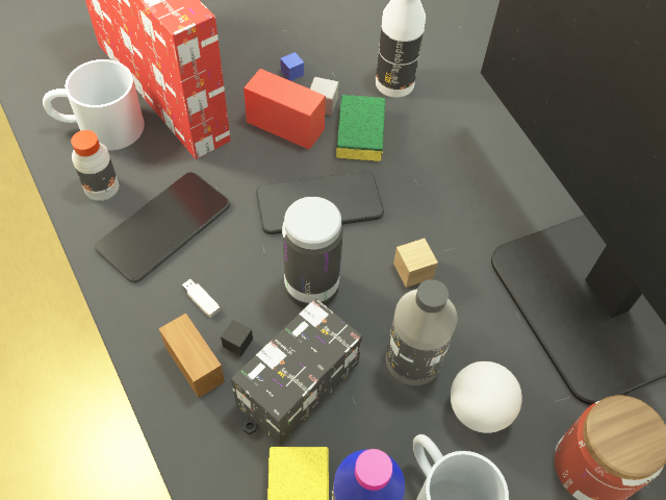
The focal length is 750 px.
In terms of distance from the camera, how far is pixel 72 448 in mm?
1409

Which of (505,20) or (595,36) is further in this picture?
(505,20)

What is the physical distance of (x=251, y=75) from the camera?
42.39 inches

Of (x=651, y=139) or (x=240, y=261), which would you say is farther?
(x=240, y=261)

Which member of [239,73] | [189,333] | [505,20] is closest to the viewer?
[189,333]

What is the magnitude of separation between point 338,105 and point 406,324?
1.374 feet

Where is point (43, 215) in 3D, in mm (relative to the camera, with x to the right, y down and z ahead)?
(-653, -79, 1693)

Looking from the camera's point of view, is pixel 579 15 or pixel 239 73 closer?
pixel 579 15

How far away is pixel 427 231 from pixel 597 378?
0.26 metres

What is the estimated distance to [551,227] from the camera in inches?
36.89

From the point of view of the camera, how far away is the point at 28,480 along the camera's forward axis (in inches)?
54.09

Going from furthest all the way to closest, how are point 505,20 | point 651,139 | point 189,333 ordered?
point 505,20 > point 189,333 > point 651,139

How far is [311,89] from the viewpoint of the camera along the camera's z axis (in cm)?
101.9

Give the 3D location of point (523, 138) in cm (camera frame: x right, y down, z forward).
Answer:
(26.1, -15.3, 102.9)

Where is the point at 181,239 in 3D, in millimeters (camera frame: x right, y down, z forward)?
(-184, -13, 911)

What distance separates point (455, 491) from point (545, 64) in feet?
1.51

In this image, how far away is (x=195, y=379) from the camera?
0.78m

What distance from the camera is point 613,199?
2.553 feet

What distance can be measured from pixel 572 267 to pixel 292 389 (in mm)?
384

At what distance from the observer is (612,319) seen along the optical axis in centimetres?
86.9

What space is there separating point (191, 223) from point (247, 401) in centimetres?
26.1

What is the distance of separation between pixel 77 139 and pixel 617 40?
59.8cm

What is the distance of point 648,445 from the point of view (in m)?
0.69
